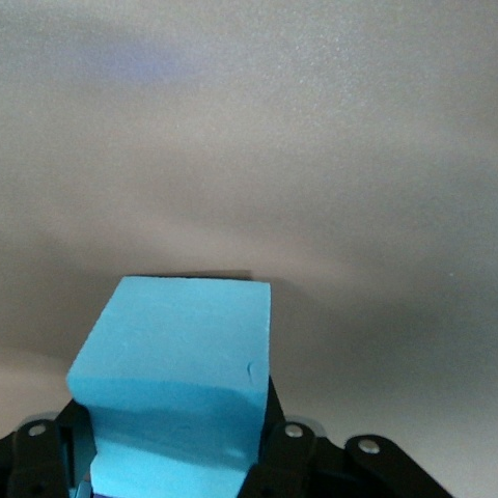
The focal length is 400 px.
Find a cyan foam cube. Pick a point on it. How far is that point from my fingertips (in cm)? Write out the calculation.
Where the fingertips would meet: pixel (180, 405), depth ≈ 16.4 cm
Cyan foam cube: pixel (168, 374), depth ≈ 12.1 cm
Forward = object depth − fingertip depth = 12.1 − 16.4 = -4.3 cm
Right of the fingertips ≈ -0.1 cm
Down from the fingertips ≈ -2.6 cm
Straight-line distance = √(forward² + right² + down²) = √((-4.3)² + (-0.1)² + (-2.6)²) = 5.0 cm
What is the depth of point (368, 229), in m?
0.165
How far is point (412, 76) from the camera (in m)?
0.142
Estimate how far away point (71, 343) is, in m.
0.182
